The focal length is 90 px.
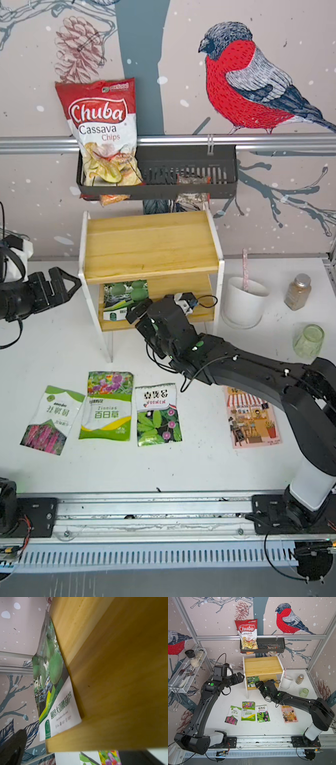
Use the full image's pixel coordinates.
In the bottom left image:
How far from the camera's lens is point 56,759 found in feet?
1.61

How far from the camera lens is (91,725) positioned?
0.08 metres

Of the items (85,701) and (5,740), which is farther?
(5,740)

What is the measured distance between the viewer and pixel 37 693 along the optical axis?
17.7 cm

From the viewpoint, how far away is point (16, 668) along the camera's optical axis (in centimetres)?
58.7

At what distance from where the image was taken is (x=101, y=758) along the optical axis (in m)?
0.27

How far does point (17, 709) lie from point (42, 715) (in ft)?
1.71

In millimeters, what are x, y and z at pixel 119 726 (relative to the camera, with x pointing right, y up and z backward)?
(21, -25, -61)

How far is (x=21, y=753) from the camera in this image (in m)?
0.08

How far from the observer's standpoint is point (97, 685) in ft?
0.24

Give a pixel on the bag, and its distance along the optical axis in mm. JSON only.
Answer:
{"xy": [51, 687], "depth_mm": 137}

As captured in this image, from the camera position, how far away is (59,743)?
0.12m

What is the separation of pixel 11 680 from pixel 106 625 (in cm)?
71.5

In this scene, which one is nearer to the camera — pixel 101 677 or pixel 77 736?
pixel 101 677

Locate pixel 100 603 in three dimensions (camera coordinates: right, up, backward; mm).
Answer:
(12, 52, -70)

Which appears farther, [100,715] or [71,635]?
[71,635]

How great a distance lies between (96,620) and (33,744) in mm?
677

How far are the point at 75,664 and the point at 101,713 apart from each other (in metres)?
0.05
